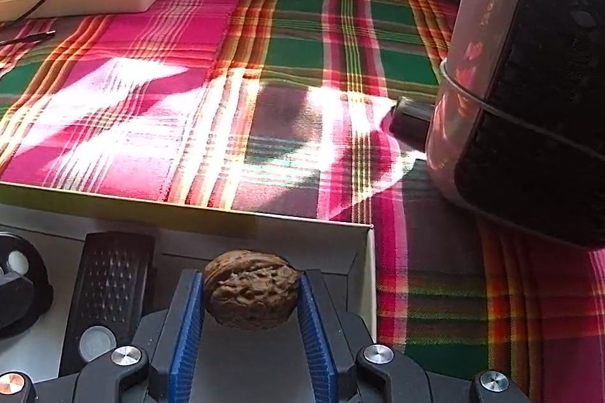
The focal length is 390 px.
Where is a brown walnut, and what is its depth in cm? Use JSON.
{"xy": [252, 290], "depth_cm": 10.9}
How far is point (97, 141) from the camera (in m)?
0.197
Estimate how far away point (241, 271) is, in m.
0.113
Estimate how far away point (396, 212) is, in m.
0.163
